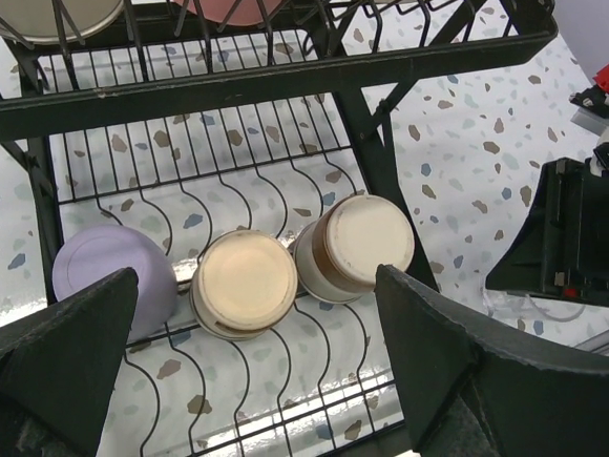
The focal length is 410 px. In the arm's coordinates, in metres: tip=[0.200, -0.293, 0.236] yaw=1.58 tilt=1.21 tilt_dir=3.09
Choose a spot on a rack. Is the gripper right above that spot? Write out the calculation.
Rack: pixel (185, 128)
Going straight down, the gripper lands at: (230, 311)
Offset right in the image ~ -0.044 m
Offset up in the image ~ 0.187 m
Image right, in the arm's axes = (cos(yaw), sin(yaw)) = (cos(1.58), sin(1.58)) = (-0.009, 1.000)
Image up, in the arm's axes = (-sin(yaw), cos(yaw)) = (-1.000, -0.009)
Move = offset right * image right + offset up * image up = -0.044 * (-0.009, 1.000) + 0.187 * (-1.000, -0.009) = (-0.187, -0.046) m
Target = tip + move = (0.200, -0.293) + (-0.187, -0.046) = (0.013, -0.339) m
Distance to move = sqrt((-0.187)**2 + (-0.046)**2) = 0.193 m
Lined up (within 0.02 m)? 0.193 >= 0.02, so no
